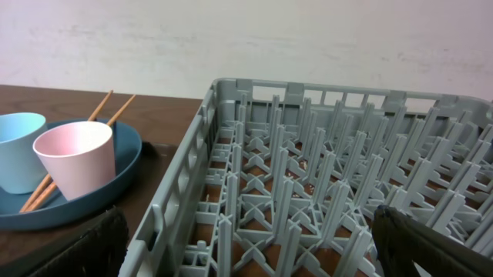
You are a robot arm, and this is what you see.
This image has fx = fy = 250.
Straight-line range from the fingertips to the pink cup: 236 mm.
